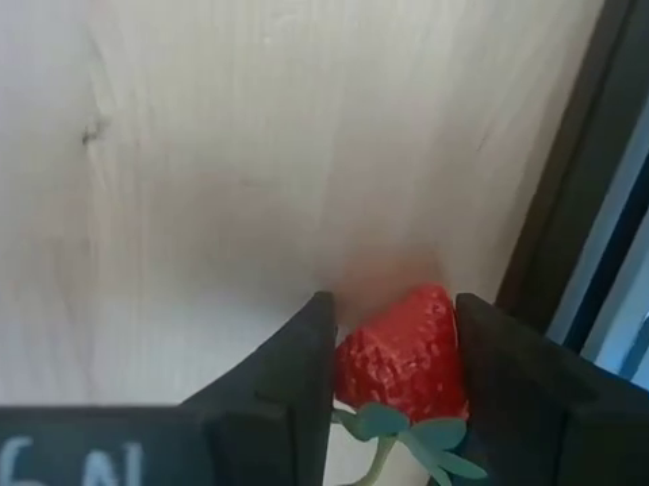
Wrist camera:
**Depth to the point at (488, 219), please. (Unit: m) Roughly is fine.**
It's roughly 0.10 metres from the lens.

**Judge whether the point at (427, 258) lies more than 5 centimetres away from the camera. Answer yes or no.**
yes

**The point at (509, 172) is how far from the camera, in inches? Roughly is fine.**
That's 4 inches.

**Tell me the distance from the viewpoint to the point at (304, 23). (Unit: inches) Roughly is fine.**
Depth: 3 inches.

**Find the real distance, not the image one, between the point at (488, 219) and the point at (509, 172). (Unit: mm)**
roughly 12 millimetres

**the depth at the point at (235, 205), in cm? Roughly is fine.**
9 centimetres from the camera.

